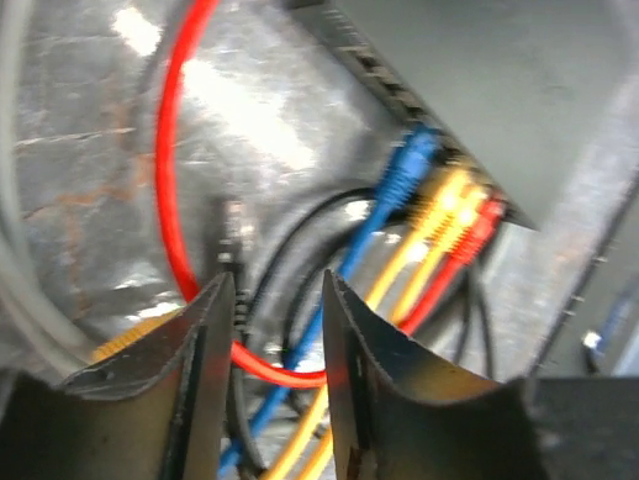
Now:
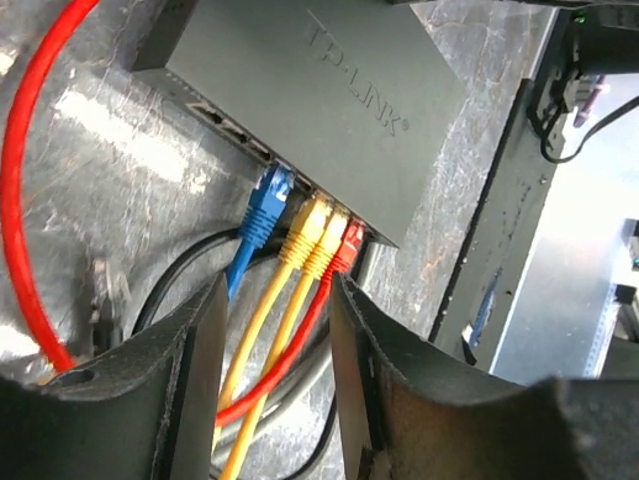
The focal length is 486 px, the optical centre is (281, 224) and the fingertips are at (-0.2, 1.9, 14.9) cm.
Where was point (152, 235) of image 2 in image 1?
[288, 182]
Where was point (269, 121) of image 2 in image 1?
[426, 72]
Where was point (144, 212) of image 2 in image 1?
[283, 159]
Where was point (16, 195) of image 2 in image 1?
[170, 125]
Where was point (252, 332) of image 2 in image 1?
[372, 299]
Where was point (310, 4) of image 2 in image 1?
out of view
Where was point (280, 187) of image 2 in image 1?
[424, 148]
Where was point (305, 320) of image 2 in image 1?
[428, 293]
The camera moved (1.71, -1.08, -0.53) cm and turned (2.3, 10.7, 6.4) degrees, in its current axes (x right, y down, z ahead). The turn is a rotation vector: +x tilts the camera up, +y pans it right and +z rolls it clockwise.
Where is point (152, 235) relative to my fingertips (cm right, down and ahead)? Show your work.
Same point in image 1: (288, 182)
Lens distortion: small
Corrected for the turn = (288, 182) rotated by (-2.3, -10.7, -6.4) degrees = (193, 206)
Parallax in x = 193 - 152 = 41 px
Pixels from centre = 193 - 281 = -88 px
Depth = (focal length * move right - pixels from centre * move ahead) / parallax = (486 * 1.71 - (-88) * (-0.53)) / 41 = (831.06 - 46.64) / 41 = 784.42 / 41 = 19.1 cm
Right of the camera = (x - centre x) * depth / focal length = (152 - 281) * 19.1 / 486 = -5.1 cm
Down from the camera = (y - centre y) * depth / focal length = (235 - 224) * 19.1 / 486 = 0.4 cm
Offset = (right, down, depth) - fingertips = (-5.1, 0.4, 19.1) - (-0.2, 1.9, 14.9) = (-4.9, -1.5, 4.2) cm
Would closing now pinch that exact spot? no
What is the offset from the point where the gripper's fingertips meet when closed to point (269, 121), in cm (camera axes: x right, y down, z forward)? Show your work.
Same point in image 1: (426, 72)
Lens distortion: small
Corrected for the turn = (426, 72) rotated by (-2.3, -10.7, -6.4) degrees = (315, 88)
Parallax in x = 315 - 269 = 46 px
Pixels from centre = 315 - 281 = 34 px
Depth = (focal length * move right - pixels from centre * move ahead) / parallax = (486 * 1.71 - 34 * (-0.53)) / 46 = (831.06 - (-18.02)) / 46 = 849.08 / 46 = 18.5 cm
Right of the camera = (x - centre x) * depth / focal length = (269 - 281) * 18.5 / 486 = -0.5 cm
Down from the camera = (y - centre y) * depth / focal length = (121 - 224) * 18.5 / 486 = -3.9 cm
Offset = (right, down, depth) - fingertips = (-0.5, -3.9, 18.5) - (-0.2, 1.9, 14.9) = (-0.3, -5.8, 3.6) cm
Would closing now pinch that exact spot? no
